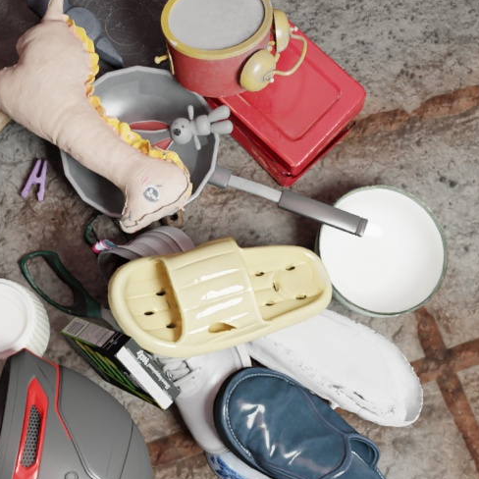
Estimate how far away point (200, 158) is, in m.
0.992
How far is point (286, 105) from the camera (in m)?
0.997
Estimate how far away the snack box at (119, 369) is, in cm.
93.3
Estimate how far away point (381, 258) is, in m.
1.008
